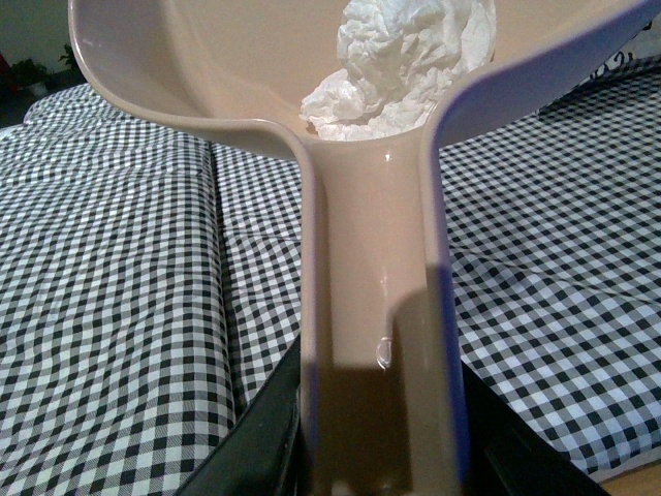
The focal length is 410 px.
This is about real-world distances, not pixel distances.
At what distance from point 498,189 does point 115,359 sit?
56.5 centimetres

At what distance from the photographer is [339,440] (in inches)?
3.01

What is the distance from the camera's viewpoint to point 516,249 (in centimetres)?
52.5

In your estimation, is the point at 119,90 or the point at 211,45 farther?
the point at 211,45

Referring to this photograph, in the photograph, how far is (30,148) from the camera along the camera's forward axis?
37.42 inches

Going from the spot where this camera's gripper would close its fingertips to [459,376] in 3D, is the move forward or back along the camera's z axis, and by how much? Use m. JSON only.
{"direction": "back", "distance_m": 0.030}

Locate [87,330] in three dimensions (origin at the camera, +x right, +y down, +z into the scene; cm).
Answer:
(-27.8, 8.8, 46.9)

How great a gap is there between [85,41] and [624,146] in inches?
29.57

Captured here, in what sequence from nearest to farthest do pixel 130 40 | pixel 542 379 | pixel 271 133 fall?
1. pixel 271 133
2. pixel 130 40
3. pixel 542 379

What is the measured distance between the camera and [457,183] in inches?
26.34

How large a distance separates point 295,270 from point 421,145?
1.644 ft

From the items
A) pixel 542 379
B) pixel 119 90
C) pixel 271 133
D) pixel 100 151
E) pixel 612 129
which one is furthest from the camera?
pixel 100 151

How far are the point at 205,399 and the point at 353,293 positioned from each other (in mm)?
340

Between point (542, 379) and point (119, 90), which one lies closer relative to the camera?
point (119, 90)

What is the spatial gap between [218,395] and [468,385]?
0.358 m

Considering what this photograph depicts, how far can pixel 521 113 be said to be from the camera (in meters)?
0.104

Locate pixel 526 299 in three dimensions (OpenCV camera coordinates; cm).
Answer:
(22.4, 5.2, 46.7)

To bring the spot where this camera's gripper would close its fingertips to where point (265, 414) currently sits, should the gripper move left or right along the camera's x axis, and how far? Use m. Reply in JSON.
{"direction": "left", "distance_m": 0.020}

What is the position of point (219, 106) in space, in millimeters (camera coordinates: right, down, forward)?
(-50, -66, 186)

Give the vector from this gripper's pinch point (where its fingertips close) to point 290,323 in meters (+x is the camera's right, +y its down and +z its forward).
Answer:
(-0.057, 0.064, 0.400)

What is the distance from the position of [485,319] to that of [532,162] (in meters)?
0.342

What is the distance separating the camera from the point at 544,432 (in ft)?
1.188

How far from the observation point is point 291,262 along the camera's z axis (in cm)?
59.3

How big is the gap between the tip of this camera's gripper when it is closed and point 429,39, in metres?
0.102

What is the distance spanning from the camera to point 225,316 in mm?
540

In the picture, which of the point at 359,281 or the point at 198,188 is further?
the point at 198,188

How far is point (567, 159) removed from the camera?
2.146 ft
